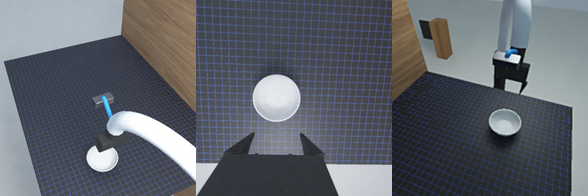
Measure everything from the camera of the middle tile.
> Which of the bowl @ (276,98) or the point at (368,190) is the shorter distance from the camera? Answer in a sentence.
Between the bowl @ (276,98) and the point at (368,190), the one more in the foreground is the bowl @ (276,98).
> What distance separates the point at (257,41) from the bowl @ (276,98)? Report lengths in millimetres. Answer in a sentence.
The real-world distance between the point at (257,41) and the bowl @ (276,98) is approximately 173 millimetres.
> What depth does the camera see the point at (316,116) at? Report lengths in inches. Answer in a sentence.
From where the picture was taken, the point at (316,116) is about 13.2 inches away.
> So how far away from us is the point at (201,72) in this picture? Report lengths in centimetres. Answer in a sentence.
The distance between the lens and the point at (201,72) is 27.6 centimetres.
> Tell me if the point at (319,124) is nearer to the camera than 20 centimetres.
no
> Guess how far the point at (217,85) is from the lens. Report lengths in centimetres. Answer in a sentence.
The depth of the point at (217,85) is 28.6 centimetres.
